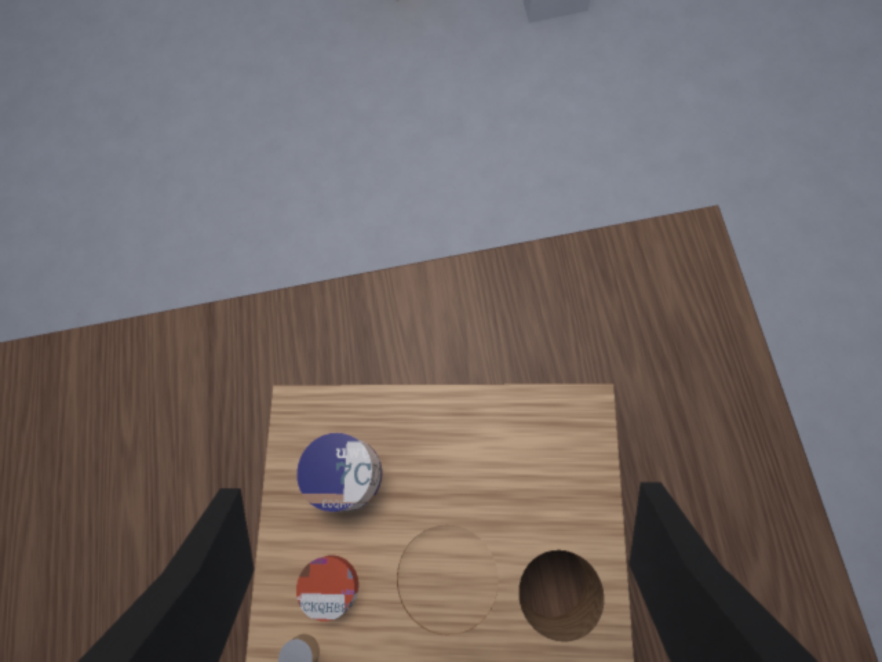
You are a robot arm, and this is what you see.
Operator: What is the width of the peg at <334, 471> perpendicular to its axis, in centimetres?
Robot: 3.8
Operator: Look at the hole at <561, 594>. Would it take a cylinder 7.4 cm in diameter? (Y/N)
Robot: N
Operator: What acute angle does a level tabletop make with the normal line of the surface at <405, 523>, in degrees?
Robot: 90
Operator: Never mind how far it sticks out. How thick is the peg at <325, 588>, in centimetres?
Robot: 3.0
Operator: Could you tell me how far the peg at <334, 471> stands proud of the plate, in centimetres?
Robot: 2.7
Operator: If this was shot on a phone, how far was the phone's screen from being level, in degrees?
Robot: 18
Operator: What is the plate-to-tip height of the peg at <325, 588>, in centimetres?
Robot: 1.0
